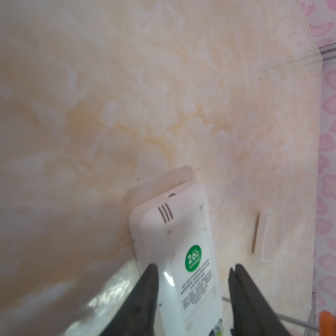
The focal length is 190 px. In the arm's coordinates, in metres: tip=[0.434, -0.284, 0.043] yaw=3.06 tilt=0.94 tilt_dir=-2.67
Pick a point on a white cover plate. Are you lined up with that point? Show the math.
White cover plate: at (262, 235)
Spot straight below the gripper: (173, 267)
Gap right in the image ≈ 0.148 m
Gap up in the image ≈ -0.026 m, ignoring height (the point only appears above the landing spot because of the viewpoint)
Image right, in the arm's axes = (cos(yaw), sin(yaw)) = (cos(3.06), sin(3.06)) = (-0.997, 0.082)
Image up, in the arm's axes = (-sin(yaw), cos(yaw)) = (-0.082, -0.997)
Move = gap right × image right + gap up × image up = 0.148 × (-0.997, 0.082) + (-0.026) × (-0.082, -0.997) = (-0.145, 0.038) m
Target = tip + move = (0.434, -0.284) + (-0.145, 0.038) = (0.289, -0.246) m
Distance to move = √((-0.145)² + 0.038²) = 0.150 m
Lined up (within 0.02 m)? 0.150 ≥ 0.02, so no
